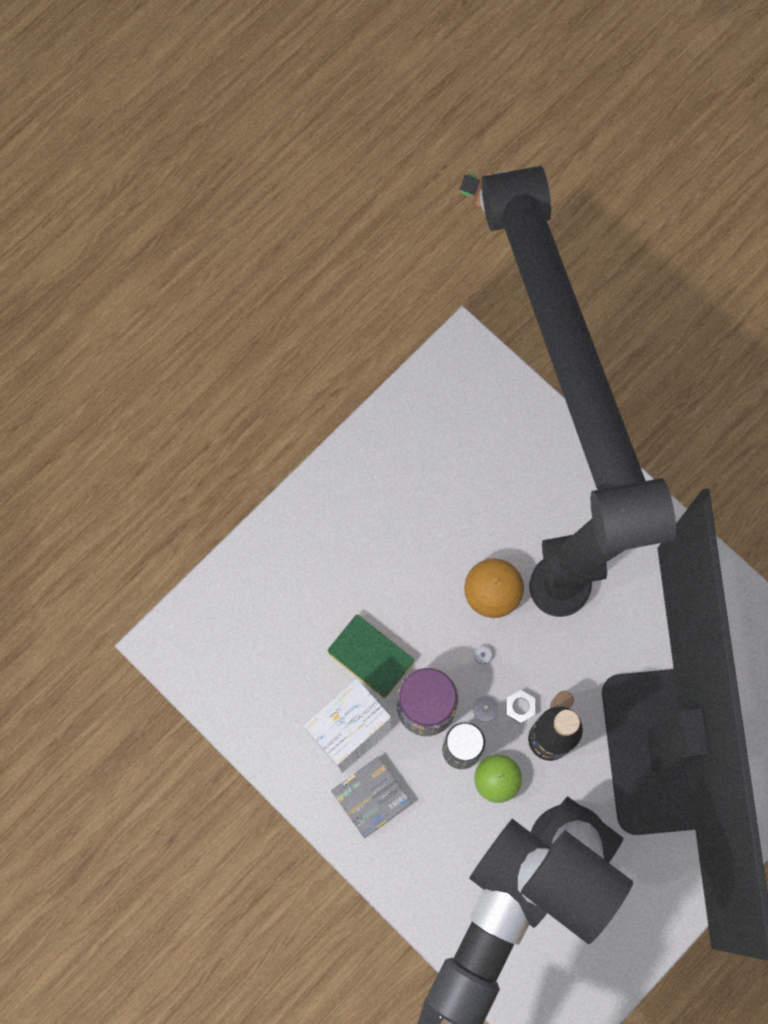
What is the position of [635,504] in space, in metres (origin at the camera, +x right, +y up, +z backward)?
(0.248, 0.007, -1.531)

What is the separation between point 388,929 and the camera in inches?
105.56

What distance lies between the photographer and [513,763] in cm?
209.1

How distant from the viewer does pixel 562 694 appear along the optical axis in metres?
2.083

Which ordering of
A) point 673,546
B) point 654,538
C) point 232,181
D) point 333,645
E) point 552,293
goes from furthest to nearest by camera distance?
point 232,181, point 333,645, point 673,546, point 552,293, point 654,538

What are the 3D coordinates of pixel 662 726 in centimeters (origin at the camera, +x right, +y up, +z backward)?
(36.1, -27.8, -201.1)

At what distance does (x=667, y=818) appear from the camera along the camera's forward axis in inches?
82.99

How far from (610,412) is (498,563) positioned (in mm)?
555

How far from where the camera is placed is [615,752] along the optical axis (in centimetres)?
212.9

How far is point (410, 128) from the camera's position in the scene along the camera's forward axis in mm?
3032

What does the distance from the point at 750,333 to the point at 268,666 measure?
1265 mm

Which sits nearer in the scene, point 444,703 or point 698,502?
point 698,502

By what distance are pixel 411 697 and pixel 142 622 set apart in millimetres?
416

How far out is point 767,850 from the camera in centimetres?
210.7

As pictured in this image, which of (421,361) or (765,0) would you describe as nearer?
(421,361)

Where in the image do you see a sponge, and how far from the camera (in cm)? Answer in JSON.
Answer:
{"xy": [370, 656], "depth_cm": 214.4}

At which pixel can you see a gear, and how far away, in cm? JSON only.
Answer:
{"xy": [491, 706], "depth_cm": 214.6}

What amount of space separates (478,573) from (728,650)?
19.00 inches

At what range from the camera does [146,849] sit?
271.7 centimetres
